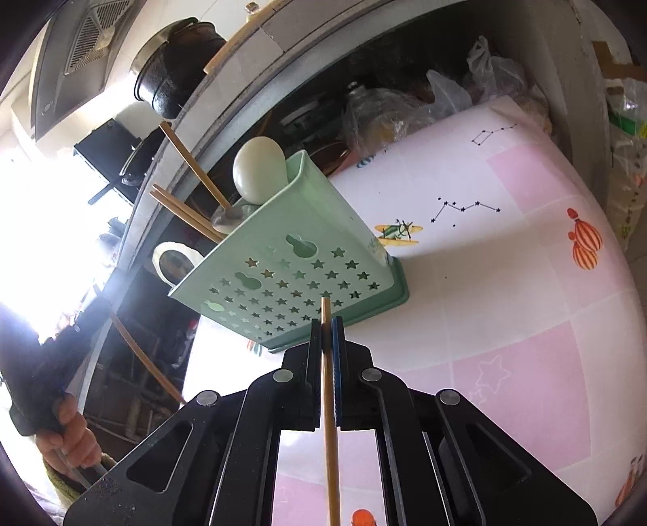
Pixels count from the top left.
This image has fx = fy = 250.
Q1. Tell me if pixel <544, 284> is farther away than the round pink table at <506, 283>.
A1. No.

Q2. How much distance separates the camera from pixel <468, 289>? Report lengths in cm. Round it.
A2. 18 cm.

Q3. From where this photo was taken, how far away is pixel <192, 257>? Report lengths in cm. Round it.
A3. 24 cm.

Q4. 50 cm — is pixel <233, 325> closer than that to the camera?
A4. Yes.

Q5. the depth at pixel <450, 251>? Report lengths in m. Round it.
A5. 0.21 m.

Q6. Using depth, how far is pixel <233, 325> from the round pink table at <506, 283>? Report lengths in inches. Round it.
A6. 10 in.

